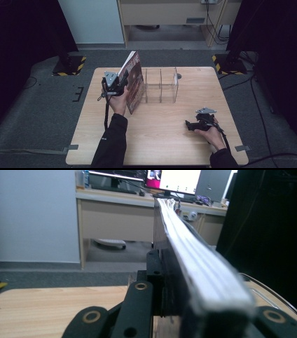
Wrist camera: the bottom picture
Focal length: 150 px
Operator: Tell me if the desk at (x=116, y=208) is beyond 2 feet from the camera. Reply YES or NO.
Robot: YES
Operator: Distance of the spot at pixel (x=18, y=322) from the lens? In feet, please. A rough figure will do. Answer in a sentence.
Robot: I'd estimate 1 foot.
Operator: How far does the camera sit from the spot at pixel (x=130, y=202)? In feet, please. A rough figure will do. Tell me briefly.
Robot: Around 4 feet.
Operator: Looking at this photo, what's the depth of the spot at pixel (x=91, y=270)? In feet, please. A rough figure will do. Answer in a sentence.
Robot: It's roughly 5 feet from the lens.
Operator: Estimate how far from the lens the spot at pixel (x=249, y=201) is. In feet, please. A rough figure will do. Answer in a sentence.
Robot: It's roughly 4 feet from the lens.
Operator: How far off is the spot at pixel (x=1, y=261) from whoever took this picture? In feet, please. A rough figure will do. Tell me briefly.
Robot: Around 4 feet.
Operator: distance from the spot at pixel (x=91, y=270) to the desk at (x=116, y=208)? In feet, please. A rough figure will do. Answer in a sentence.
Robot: That's roughly 2 feet.
